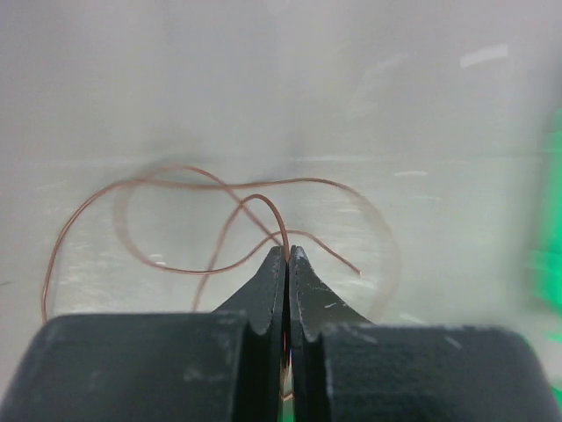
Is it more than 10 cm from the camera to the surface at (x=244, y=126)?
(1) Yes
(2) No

1

